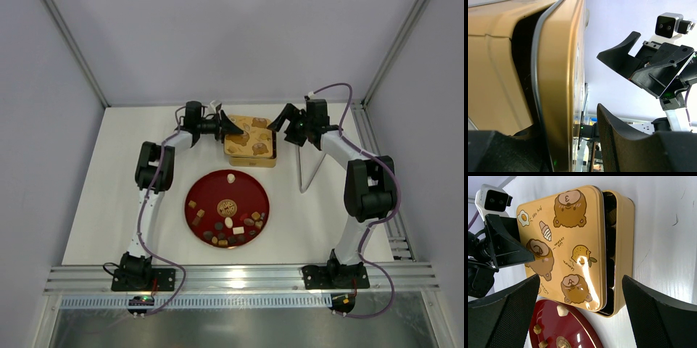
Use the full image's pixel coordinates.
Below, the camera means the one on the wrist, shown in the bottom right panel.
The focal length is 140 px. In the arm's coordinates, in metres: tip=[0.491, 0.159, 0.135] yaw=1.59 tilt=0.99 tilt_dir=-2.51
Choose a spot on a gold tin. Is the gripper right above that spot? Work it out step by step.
Gold tin: at (624, 244)
Where the gripper would land: (604, 272)
Gap right in the picture ~ 0.012 m
Gap up in the picture ~ 0.038 m
Picture right, in the arm's axes = (cos(yaw), sin(yaw)) = (cos(1.59), sin(1.59)) = (-0.019, 1.000)
Picture up, in the arm's axes = (-sin(yaw), cos(yaw)) = (-1.000, -0.019)
Move = gap right * picture right + gap up * picture up = 0.012 * (-0.019, 1.000) + 0.038 * (-1.000, -0.019) = (-0.038, 0.011) m
Target = tip + move = (0.491, 0.159) + (-0.038, 0.011) = (0.453, 0.170) m
Distance to move = sqrt((-0.038)**2 + 0.011**2) = 0.040 m
Lined up (within 0.02 m)? 0.040 >= 0.02, so no
